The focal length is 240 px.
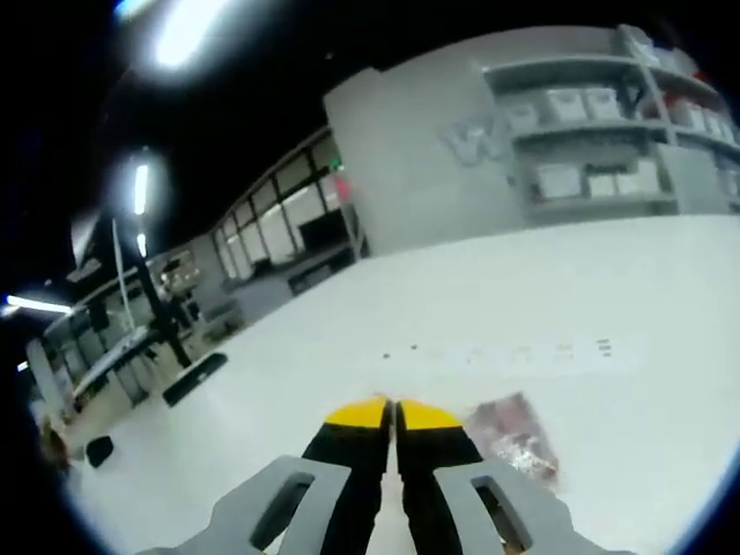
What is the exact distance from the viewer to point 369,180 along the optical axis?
2.362 m

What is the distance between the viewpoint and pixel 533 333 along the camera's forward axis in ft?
0.728

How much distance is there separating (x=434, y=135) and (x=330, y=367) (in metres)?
2.433

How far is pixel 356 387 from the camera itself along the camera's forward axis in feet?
0.780

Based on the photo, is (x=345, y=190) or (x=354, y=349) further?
(x=345, y=190)

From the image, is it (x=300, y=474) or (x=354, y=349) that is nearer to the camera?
(x=300, y=474)

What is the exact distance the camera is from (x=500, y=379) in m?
0.183

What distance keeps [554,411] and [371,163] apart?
8.441 ft

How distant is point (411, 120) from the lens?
2.042 meters

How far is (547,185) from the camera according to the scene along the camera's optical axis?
1524 millimetres

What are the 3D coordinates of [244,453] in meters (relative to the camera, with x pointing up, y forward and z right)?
(-0.160, 0.167, -0.137)

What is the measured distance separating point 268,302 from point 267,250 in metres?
2.678

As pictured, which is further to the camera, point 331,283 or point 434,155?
point 434,155

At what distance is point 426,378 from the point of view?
22.0 cm

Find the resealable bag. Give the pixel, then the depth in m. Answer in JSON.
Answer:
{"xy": [517, 437], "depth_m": 0.117}

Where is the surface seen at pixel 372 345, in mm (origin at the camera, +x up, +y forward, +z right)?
(-75, 315, -18)

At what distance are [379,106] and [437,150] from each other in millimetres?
792

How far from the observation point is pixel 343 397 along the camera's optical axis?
0.227 m
